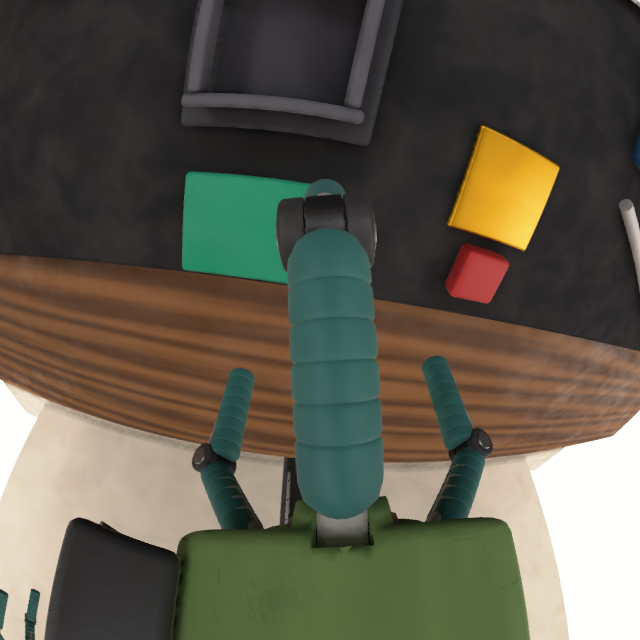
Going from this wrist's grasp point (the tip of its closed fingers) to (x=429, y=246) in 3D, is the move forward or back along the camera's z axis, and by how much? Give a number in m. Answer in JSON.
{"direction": "forward", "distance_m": 0.080}

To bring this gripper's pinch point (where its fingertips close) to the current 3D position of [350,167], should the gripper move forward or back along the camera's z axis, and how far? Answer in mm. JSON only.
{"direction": "forward", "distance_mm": 45}

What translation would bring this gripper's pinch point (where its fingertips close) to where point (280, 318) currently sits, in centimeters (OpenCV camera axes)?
(-4.4, -0.4, 14.7)

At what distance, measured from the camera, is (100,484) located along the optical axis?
61.25 inches

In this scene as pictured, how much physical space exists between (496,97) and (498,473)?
9.983ft

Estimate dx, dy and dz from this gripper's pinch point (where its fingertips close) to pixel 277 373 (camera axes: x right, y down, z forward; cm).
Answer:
(-5.4, 5.7, 19.6)

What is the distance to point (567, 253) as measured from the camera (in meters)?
0.21

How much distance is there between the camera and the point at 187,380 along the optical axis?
13.42 inches

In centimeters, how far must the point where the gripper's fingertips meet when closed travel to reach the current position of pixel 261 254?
7.7

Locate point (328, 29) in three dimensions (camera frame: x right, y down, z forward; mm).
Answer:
(5, -163, 112)

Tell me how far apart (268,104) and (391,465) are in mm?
2485

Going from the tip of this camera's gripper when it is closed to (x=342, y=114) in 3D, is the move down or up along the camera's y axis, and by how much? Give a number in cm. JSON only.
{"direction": "up", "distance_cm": 10.8}

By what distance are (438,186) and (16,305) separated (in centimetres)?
51.7

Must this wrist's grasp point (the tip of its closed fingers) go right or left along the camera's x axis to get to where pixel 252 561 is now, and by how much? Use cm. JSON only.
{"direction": "left", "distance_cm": 1.6}

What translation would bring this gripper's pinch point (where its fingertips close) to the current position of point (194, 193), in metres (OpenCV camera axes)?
(-0.082, -0.079, 0.026)

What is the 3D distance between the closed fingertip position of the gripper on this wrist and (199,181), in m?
0.12

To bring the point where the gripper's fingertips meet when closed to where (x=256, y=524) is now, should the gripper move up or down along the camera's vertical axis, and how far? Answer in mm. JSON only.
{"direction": "down", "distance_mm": 64}

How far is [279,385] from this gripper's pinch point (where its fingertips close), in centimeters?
22.8

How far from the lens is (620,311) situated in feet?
0.81

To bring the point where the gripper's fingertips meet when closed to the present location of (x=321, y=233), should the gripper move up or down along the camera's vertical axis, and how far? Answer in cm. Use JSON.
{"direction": "up", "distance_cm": 1.6}
